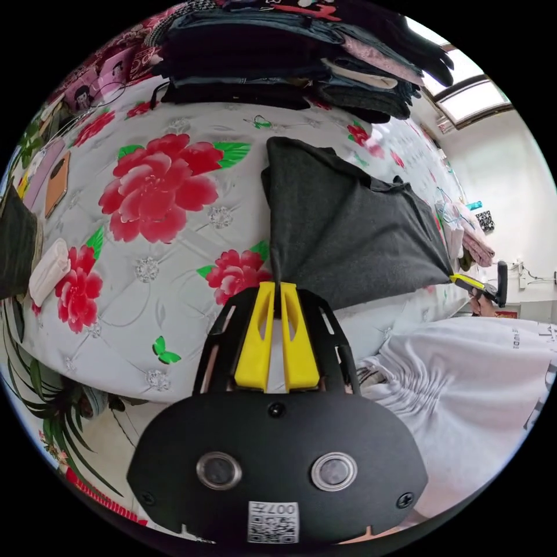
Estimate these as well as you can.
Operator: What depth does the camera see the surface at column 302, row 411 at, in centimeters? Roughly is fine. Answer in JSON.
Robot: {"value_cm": 5}
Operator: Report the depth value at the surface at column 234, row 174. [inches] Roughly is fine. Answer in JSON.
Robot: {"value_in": 9}
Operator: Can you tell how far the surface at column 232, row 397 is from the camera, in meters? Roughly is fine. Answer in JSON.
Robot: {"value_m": 0.05}
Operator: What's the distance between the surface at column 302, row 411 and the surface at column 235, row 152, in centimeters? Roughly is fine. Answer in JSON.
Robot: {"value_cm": 33}
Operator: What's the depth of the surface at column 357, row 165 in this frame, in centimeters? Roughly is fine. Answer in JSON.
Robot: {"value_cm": 31}
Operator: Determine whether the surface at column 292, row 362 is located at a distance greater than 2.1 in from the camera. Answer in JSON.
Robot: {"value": true}
